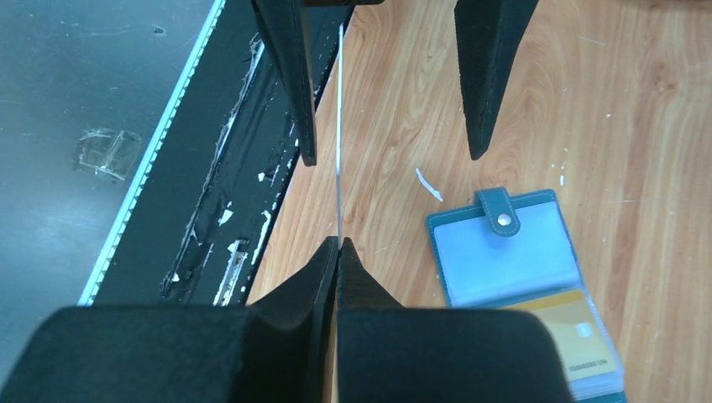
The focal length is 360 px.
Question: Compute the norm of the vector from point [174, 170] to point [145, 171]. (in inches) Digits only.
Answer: 1.0

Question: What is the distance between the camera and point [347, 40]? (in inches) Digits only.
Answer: 13.0

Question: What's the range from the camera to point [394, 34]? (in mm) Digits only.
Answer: 328

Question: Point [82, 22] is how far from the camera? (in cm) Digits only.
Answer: 35.0

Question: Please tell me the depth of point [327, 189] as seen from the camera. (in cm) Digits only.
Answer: 30.0

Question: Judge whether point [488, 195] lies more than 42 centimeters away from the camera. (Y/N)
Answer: N.

